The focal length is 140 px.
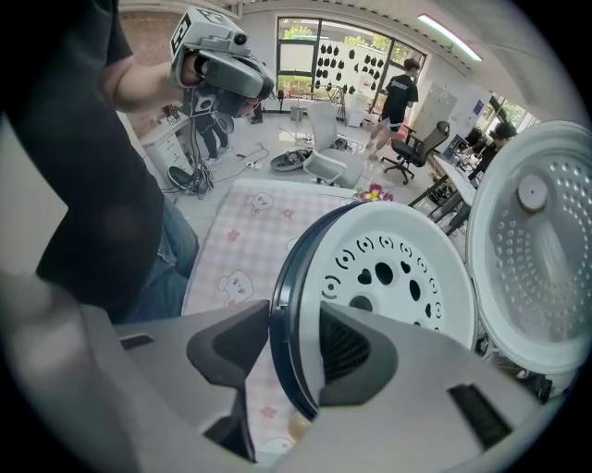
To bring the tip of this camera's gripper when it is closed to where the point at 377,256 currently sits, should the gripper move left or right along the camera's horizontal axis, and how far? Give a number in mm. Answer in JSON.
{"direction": "right", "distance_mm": 97}

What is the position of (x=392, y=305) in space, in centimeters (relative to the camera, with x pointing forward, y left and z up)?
(12.5, -10.8, -7.9)

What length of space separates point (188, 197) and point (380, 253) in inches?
77.22

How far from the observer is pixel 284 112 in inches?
121.28

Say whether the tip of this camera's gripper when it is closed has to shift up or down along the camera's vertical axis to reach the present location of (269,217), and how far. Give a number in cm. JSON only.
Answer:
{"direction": "up", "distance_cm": 10.1}

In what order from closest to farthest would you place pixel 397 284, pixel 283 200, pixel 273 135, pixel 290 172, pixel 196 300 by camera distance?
pixel 397 284
pixel 196 300
pixel 283 200
pixel 290 172
pixel 273 135

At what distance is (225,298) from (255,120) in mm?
3700

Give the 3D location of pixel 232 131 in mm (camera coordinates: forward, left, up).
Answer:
(1643, 894, 1473)

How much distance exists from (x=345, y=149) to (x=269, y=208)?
2.483 m

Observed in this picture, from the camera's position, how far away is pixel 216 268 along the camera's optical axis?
1.060 ft

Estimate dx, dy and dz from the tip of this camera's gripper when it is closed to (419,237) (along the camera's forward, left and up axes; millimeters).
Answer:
(35, -165, 48)

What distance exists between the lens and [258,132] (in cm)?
237.2

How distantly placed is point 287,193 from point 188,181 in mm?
1621

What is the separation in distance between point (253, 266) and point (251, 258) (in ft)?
0.078

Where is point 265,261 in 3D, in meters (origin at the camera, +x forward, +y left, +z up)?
(0.342, 0.072, -0.071)

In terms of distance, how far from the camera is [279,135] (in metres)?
2.326

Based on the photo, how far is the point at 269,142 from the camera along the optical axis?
2.154 m

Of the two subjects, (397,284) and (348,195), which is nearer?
(397,284)

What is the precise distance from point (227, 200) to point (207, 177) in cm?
137.6

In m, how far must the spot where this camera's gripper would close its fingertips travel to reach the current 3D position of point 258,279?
0.234

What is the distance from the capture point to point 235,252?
348 mm

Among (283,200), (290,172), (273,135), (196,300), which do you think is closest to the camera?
(196,300)

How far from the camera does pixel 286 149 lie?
6.757 feet

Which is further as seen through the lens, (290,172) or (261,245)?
(290,172)

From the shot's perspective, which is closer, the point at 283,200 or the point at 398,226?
the point at 398,226

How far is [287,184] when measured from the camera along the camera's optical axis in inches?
19.01

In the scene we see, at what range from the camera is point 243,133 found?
233.0 centimetres
